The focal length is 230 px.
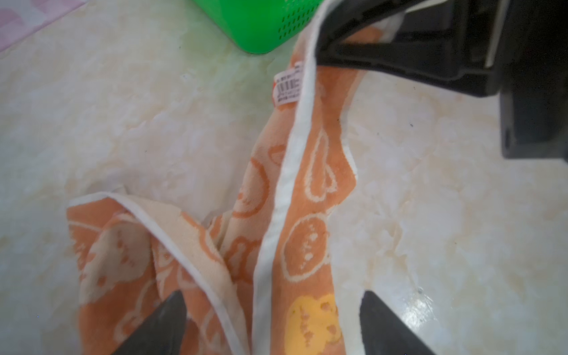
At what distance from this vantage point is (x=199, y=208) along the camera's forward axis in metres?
0.22

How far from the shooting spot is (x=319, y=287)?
0.17m

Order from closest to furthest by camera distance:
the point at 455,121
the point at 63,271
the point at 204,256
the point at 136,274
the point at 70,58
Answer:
the point at 204,256 < the point at 136,274 < the point at 63,271 < the point at 455,121 < the point at 70,58

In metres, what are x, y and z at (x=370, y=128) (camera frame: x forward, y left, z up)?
(0.254, -0.095, 0.051)

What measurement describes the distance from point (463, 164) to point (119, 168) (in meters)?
0.36

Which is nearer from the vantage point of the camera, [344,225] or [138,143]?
[344,225]

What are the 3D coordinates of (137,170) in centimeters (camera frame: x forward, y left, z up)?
(23.2, 15.6, 0.7)

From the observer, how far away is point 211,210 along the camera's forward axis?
22.0 centimetres

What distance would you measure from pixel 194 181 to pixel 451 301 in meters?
0.26

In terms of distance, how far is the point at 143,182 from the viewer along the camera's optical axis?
0.747 ft

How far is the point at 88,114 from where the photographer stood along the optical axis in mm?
253

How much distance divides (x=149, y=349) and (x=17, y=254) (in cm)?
25.4

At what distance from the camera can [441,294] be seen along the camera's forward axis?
0.20m

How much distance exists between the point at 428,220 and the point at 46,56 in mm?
495

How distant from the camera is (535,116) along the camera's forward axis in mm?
78

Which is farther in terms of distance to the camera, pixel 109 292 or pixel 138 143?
pixel 138 143

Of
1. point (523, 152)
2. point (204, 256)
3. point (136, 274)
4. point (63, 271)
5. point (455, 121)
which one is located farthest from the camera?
point (455, 121)

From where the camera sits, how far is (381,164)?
241 millimetres

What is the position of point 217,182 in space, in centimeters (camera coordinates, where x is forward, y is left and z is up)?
(23.0, 6.9, -0.5)

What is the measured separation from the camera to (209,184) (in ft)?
0.75

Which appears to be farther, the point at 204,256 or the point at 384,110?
the point at 384,110

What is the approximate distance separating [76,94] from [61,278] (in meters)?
0.20

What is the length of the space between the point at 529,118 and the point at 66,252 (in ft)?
1.06
